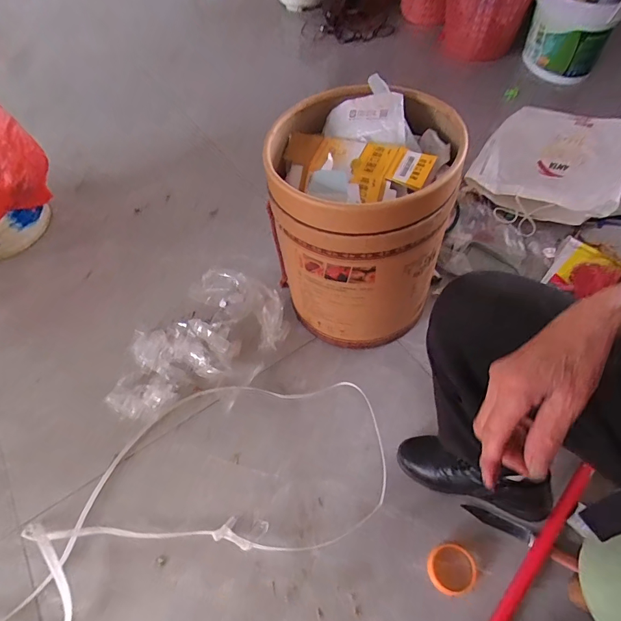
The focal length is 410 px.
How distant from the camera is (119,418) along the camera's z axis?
84.3 cm

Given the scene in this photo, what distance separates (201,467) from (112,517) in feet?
0.569

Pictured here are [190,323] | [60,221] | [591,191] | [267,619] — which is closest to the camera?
[267,619]

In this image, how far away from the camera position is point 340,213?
22.53 inches

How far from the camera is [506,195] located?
42.61 inches

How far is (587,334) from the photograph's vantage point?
291 millimetres

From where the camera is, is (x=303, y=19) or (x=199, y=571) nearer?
(x=199, y=571)

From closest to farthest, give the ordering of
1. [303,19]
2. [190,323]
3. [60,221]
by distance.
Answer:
[190,323], [60,221], [303,19]

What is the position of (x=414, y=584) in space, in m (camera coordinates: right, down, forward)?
(0.169, 0.447, 0.673)

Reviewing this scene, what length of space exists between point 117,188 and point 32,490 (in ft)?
2.729

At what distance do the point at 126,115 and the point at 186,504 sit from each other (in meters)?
1.599

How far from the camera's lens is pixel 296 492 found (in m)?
0.764

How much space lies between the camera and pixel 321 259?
2.209 ft

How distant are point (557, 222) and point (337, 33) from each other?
130.3 centimetres

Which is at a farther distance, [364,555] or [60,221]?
[60,221]

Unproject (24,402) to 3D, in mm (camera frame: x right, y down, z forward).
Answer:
(-611, 197, 881)

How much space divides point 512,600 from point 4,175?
1368mm

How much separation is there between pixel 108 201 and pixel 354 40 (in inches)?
47.99

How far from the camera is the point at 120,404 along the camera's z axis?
33.59 inches

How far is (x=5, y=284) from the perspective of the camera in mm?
1154

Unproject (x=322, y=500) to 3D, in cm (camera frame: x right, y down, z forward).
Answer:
(2.2, 34.6, 75.0)

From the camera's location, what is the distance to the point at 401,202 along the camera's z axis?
0.563 metres

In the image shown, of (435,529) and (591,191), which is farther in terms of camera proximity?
(591,191)
